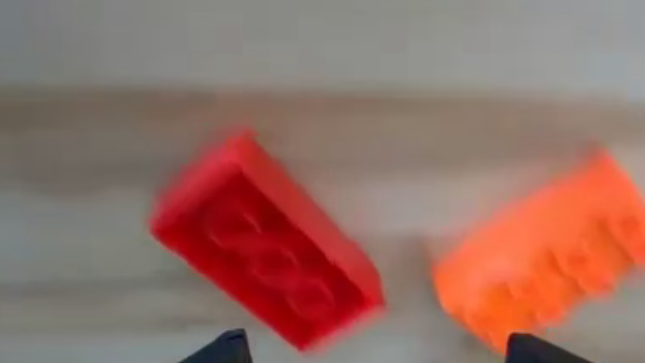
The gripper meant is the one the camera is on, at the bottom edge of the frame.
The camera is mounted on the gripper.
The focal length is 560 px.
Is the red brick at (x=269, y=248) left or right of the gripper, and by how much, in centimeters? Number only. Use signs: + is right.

-2.6

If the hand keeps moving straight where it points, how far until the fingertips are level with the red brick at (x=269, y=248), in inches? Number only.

1.6

